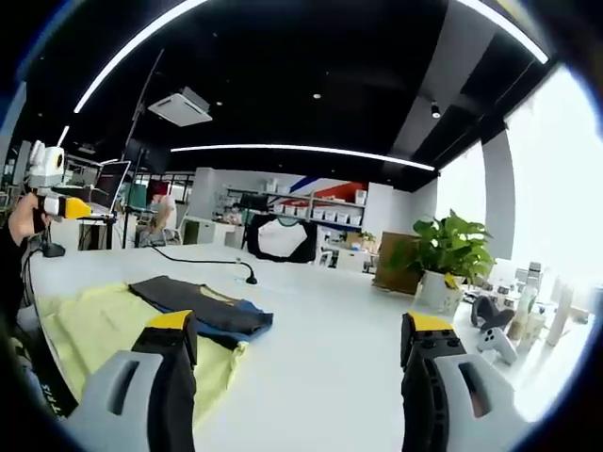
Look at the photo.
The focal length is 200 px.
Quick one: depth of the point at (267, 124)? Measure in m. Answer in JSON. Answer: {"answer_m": 3.71}
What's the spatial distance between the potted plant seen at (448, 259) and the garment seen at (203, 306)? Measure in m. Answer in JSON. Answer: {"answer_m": 0.71}
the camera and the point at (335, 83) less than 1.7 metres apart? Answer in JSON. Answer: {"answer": false}
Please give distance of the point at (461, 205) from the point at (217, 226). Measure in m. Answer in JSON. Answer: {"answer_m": 4.42}
